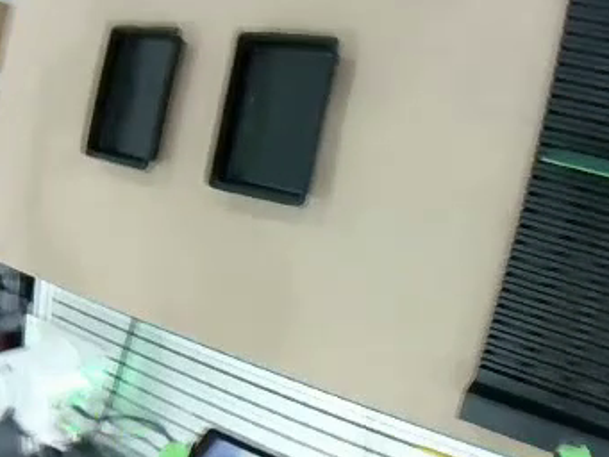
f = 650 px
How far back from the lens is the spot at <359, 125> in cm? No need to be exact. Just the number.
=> 69
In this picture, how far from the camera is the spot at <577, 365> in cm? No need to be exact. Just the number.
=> 54
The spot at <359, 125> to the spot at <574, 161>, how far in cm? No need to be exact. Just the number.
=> 24
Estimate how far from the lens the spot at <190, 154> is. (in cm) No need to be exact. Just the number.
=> 81
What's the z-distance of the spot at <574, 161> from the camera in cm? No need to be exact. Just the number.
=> 55
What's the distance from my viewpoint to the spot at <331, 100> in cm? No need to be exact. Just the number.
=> 70
